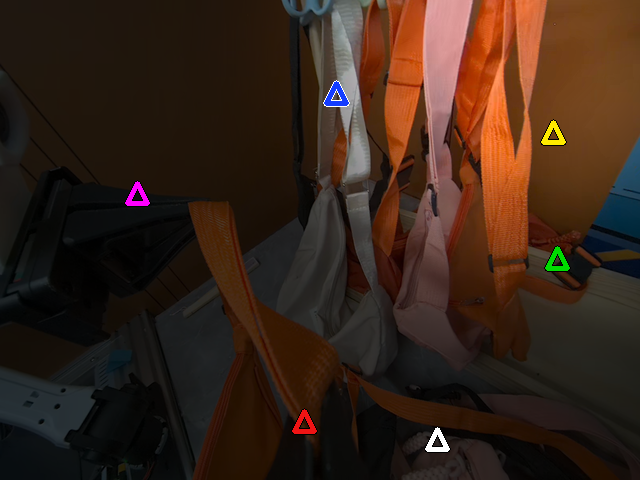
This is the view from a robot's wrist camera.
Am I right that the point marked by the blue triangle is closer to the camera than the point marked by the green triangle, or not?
Yes.
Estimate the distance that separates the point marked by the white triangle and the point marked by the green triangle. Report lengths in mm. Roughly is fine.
353 mm.
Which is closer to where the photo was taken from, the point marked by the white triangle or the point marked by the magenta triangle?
The point marked by the magenta triangle.
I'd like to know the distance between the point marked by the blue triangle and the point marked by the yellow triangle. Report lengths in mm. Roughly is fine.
379 mm.
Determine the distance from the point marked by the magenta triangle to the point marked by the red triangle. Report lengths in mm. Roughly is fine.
171 mm.
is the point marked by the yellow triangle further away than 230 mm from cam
Yes.
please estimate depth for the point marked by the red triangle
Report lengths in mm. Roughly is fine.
70 mm.
